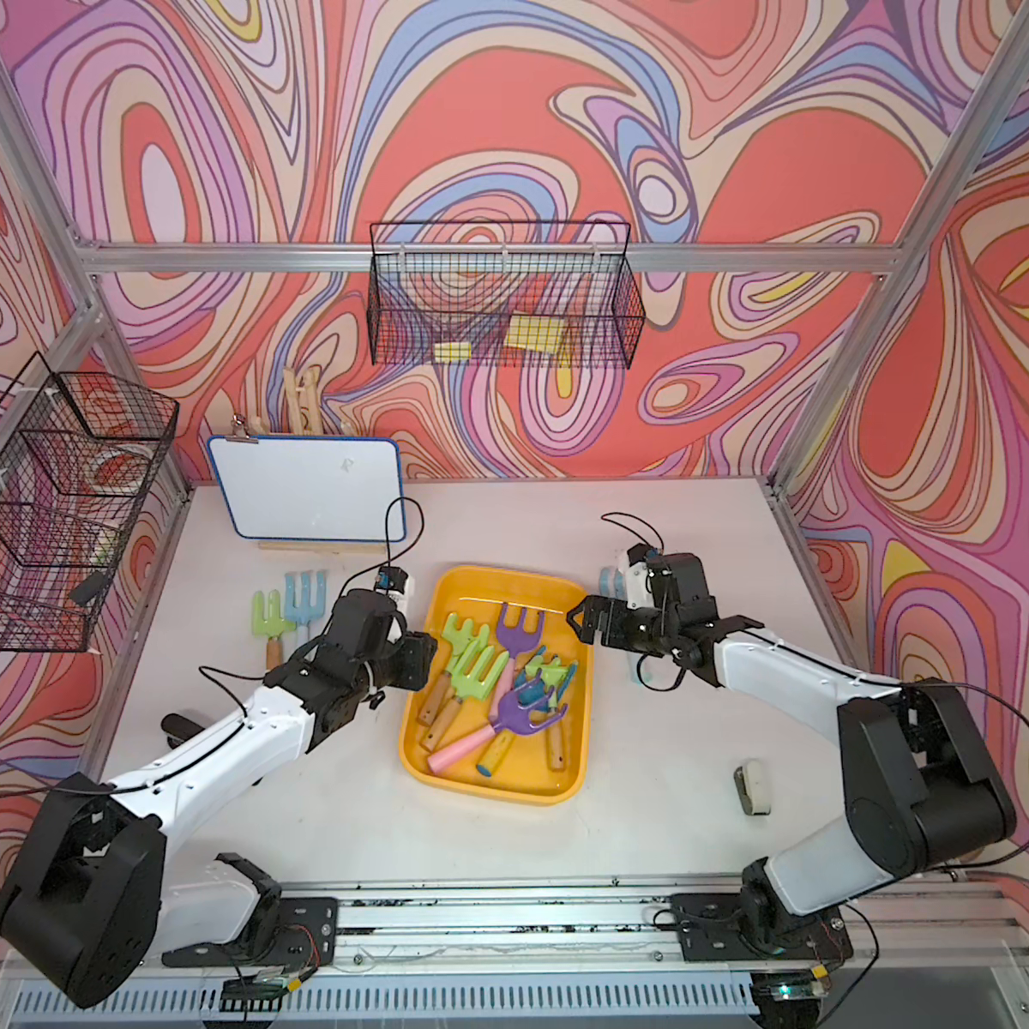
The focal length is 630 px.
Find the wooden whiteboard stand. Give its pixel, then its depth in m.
(263, 544), 1.096 m
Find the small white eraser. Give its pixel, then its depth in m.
(753, 783), 0.827 m
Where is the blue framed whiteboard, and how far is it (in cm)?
(343, 477), 98.5 cm
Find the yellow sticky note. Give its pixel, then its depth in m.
(535, 333), 0.912 m
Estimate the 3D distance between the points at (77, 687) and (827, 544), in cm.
123.9
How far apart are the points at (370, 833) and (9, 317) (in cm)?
82.5
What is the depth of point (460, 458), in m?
1.23
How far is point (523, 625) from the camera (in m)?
1.01
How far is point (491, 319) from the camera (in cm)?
101.6
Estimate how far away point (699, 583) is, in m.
0.73
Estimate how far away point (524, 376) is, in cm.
109.9
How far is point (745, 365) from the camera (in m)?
1.08
